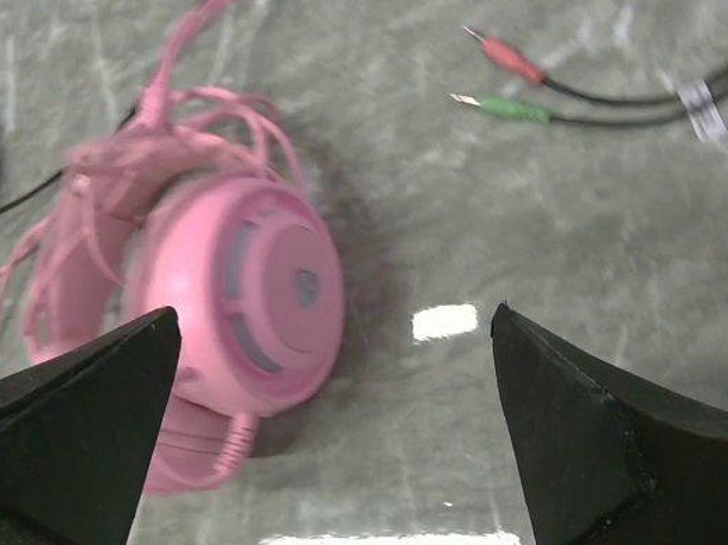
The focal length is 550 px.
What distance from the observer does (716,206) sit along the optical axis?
0.708 ft

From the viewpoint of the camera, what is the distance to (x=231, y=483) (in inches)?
11.62

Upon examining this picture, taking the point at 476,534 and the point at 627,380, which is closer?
the point at 627,380

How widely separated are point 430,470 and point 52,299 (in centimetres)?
20.9

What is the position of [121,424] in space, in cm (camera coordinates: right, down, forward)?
(-5.0, 3.1, 11.2)

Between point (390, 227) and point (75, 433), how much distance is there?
0.656 ft

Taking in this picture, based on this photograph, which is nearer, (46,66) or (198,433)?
(198,433)

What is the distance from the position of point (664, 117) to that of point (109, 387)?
9.12 inches

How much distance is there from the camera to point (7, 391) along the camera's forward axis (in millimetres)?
88

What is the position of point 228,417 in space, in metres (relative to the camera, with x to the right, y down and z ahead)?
(-0.057, 0.061, 0.232)

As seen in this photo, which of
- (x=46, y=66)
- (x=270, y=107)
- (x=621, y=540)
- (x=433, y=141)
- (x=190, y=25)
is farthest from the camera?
(x=46, y=66)

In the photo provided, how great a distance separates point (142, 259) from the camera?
0.679 ft

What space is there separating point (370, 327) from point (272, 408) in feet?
0.233

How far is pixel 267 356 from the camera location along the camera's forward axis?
0.212 meters

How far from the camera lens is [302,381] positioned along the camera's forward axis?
0.236 meters

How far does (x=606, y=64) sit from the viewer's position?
24.3 centimetres

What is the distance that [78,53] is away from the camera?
42.4 centimetres

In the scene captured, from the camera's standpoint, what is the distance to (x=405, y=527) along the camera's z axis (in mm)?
250

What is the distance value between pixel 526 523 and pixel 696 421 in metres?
0.176

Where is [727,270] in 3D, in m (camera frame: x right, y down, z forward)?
(0.139, -0.001, 0.211)

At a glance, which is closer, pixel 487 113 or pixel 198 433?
pixel 198 433

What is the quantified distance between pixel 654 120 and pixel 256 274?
6.99 inches

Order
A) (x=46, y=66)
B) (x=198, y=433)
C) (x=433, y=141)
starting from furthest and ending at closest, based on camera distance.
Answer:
(x=46, y=66) → (x=433, y=141) → (x=198, y=433)
